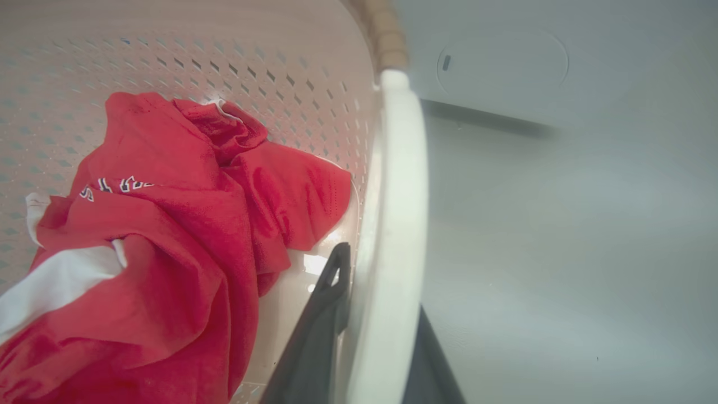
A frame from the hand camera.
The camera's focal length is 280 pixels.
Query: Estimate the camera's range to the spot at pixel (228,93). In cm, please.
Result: ~17.7cm.
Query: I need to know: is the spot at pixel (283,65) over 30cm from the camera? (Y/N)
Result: N.
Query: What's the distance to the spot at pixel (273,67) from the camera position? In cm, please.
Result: ~16.1cm.
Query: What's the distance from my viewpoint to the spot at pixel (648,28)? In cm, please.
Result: ~18.9cm.
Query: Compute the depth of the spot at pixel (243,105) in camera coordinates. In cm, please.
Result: ~18.2cm.
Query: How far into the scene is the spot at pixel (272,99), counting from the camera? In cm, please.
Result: ~17.5cm.
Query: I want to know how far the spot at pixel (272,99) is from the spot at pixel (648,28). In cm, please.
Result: ~27.7cm.
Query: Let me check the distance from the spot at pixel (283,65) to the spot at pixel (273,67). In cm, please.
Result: ~0.7cm.
